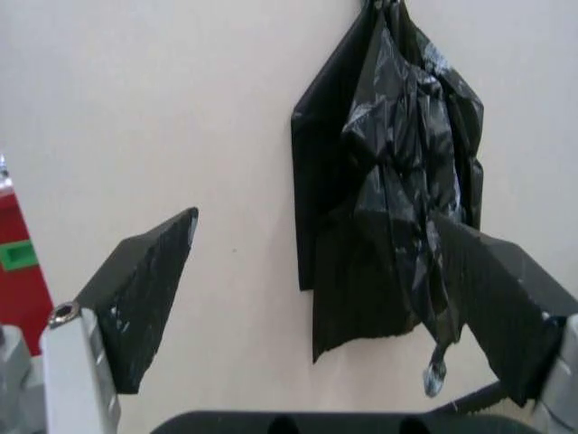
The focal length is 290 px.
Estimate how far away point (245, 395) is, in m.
0.564
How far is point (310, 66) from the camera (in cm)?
45.4
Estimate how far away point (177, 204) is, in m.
0.444
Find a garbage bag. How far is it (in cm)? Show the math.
Location: (386, 124)
Opposite edges: (294, 185), (481, 185)
Apparent size = 481 - 294 = 187 px
Real size ≈ 26.5 cm
Distance from the camera = focal length · real size / apparent size = 290 · 26.5 / 187 = 41.1 cm
